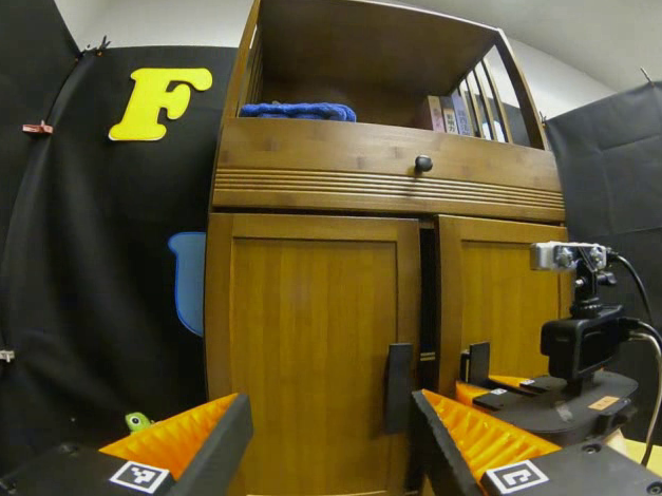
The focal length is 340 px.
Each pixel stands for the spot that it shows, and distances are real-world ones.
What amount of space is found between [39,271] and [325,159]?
83.4 centimetres

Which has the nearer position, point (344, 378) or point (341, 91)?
point (344, 378)

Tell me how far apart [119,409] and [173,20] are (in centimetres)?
170.3

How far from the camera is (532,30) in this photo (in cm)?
168.4

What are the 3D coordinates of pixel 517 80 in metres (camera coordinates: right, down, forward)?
(0.418, -0.419, 0.582)

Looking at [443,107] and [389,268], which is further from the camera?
[443,107]

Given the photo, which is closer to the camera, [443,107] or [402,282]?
[402,282]

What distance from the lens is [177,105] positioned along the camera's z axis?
0.861 m

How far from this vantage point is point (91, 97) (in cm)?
78.0

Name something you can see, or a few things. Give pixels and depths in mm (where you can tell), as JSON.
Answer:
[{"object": "shoe cabinet", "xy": [383, 171], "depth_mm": 457}, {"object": "folded blue cloth", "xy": [297, 111], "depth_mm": 505}, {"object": "small green toy", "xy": [138, 422]}]

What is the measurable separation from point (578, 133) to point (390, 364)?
4.745ft

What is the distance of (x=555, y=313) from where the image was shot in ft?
1.511

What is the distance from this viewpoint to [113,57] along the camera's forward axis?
2.733 ft

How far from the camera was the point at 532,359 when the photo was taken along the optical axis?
17.21 inches

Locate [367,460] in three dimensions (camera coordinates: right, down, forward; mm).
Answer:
(53, 347, 395)

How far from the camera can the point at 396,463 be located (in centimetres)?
39.8

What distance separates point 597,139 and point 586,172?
17.3 centimetres

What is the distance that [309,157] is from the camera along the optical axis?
0.448 meters
